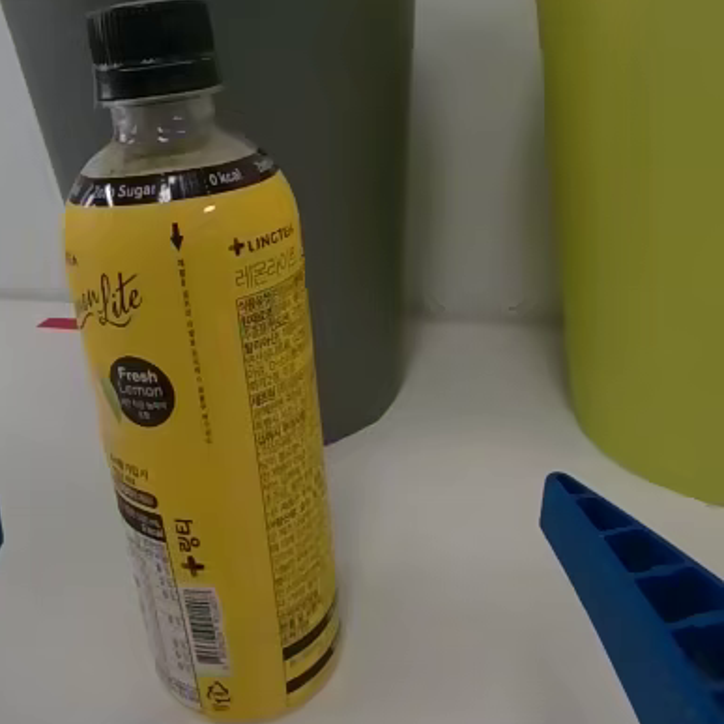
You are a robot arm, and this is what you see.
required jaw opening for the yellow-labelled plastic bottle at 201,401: 59 millimeters
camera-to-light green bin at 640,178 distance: 261 millimeters
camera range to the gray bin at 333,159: 311 millimeters
